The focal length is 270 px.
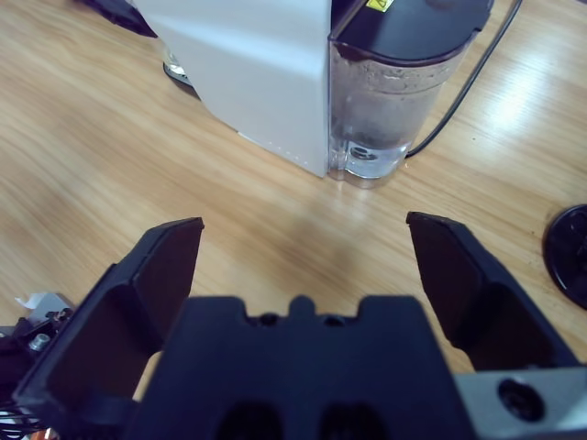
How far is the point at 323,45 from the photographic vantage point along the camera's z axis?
15.8 centimetres

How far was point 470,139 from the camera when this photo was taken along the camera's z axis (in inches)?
12.34

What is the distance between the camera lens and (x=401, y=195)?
0.304 m

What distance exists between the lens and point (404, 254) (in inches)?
11.26

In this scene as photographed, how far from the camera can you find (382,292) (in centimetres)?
27.7

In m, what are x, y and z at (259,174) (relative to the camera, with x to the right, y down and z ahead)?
(-0.051, -0.070, 0.327)

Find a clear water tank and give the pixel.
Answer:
(394, 102)

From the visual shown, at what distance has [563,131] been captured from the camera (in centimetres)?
30.5

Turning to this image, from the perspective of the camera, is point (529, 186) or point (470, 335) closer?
point (470, 335)

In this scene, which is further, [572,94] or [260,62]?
[572,94]

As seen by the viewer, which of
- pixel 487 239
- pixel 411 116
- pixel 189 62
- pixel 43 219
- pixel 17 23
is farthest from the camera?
pixel 17 23

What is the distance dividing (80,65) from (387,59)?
494 millimetres

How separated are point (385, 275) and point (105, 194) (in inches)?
13.75

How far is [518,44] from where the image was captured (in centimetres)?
34.2

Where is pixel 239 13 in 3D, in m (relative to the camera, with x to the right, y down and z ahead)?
(-0.039, -0.140, 0.171)

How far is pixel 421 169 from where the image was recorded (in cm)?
31.0

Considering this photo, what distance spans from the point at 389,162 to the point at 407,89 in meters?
0.096

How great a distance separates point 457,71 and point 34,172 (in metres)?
0.571
